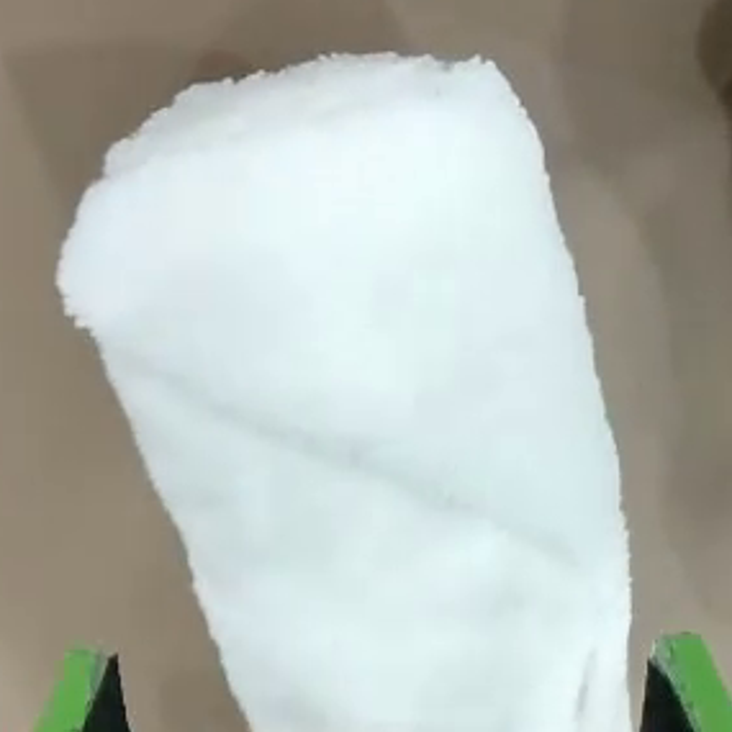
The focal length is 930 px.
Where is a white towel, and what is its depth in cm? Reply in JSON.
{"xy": [373, 499], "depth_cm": 14.9}
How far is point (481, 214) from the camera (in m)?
0.140
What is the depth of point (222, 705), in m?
0.228
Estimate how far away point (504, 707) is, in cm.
16.7
